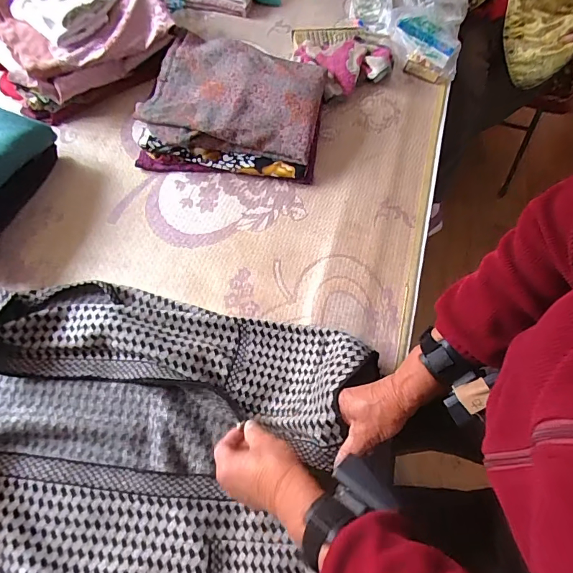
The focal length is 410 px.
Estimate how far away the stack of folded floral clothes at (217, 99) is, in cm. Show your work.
Endpoints: (136, 107), (318, 130)
Real span ≈ 35.4 cm
Span in the image = √((318 − 136)² + (130 − 107)²) = 183 px
Depth = focal length × real span ÷ span in the image = 410 × 35.4 ÷ 183 = 79.3 cm
